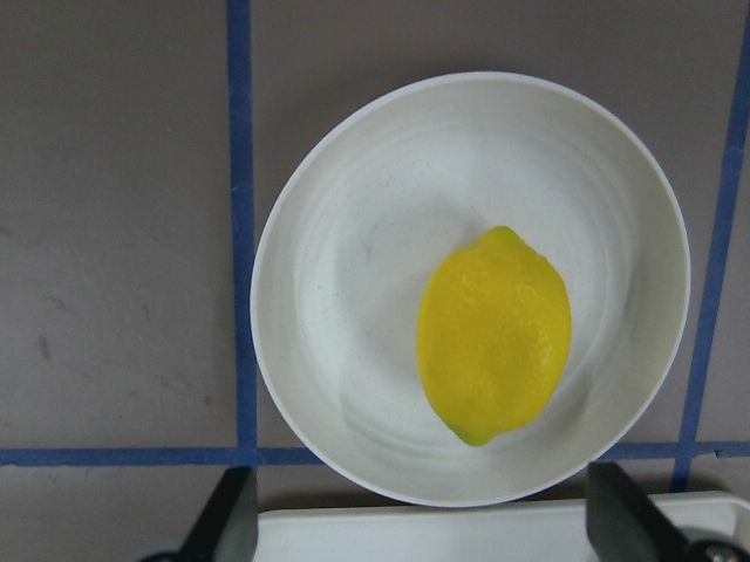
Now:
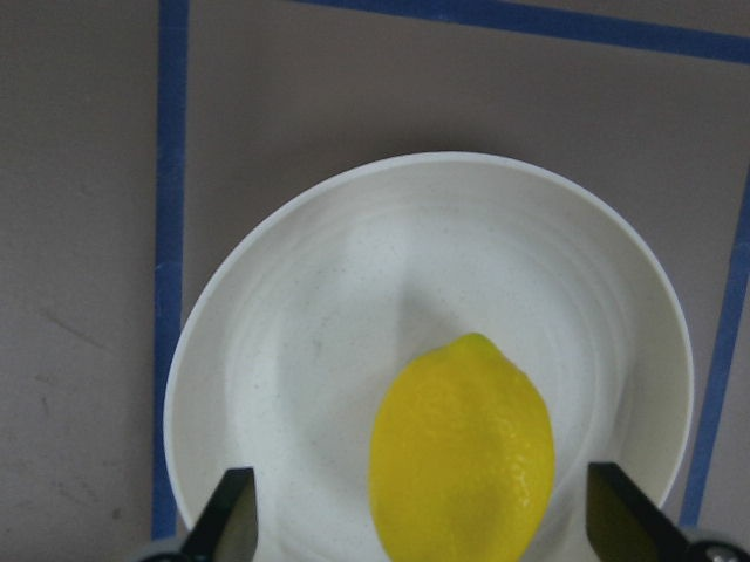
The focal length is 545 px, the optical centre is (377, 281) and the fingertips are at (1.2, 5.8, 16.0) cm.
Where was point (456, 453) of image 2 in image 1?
[490, 314]
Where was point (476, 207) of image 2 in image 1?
[497, 123]
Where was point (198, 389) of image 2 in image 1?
[275, 287]
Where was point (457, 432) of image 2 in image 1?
[491, 297]
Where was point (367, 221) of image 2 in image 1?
[405, 140]
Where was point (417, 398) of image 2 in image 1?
[456, 275]
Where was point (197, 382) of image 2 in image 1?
[274, 280]
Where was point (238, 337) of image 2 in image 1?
[303, 244]
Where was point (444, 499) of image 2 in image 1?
[483, 351]
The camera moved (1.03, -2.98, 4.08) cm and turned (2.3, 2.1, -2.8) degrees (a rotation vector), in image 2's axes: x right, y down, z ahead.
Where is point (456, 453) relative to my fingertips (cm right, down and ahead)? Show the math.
Same point in image 1: (490, 314)
Lens distortion: small
Without the rotation = (490, 314) rotated by (-2.3, -2.1, 2.8) degrees = (467, 341)
Parallax in y = 341 − 453 = -112 px
Pixels from centre = 341 − 281 = 60 px
Depth = (focal length × move down − pixels from centre × move ahead) / parallax = (545 × (-2.98) − 60 × 4.08) / (-112) = (-1624.1 − 244.8) / (-112) = -1868.9 / (-112) = 16.7 cm
Right of the camera = (x − centre x) × depth / focal length = (456 − 377) × 16.7 / 545 = 2.4 cm
Down from the camera = (y − centre y) × depth / focal length = (453 − 281) × 16.7 / 545 = 5.3 cm
From the fingertips = (right, down, depth) − fingertips = (2.4, 5.3, 16.7) − (1.2, 5.8, 16.0) = (1.2, -0.5, 0.7) cm
Is that point where the fingertips would close? maybe
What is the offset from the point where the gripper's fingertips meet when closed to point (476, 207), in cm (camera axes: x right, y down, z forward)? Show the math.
Same point in image 1: (497, 123)
Lens distortion: small
Without the rotation = (497, 123) rotated by (-2.3, -2.1, 2.8) degrees = (482, 153)
Parallax in y = 153 − 207 = -54 px
Pixels from centre = 153 − 281 = -128 px
Depth = (focal length × move down − pixels from centre × move ahead) / parallax = (545 × (-2.98) − (-128) × 4.08) / (-54) = (-1624.1 − (-522.24)) / (-54) = -1101.86 / (-54) = 20.4 cm
Right of the camera = (x − centre x) × depth / focal length = (476 − 377) × 20.4 / 545 = 3.7 cm
Down from the camera = (y − centre y) × depth / focal length = (207 − 281) × 20.4 / 545 = -2.8 cm
From the fingertips = (right, down, depth) − fingertips = (3.7, -2.8, 20.4) − (1.2, 5.8, 16.0) = (2.5, -8.6, 4.4) cm
Is that point where the fingertips would close? no
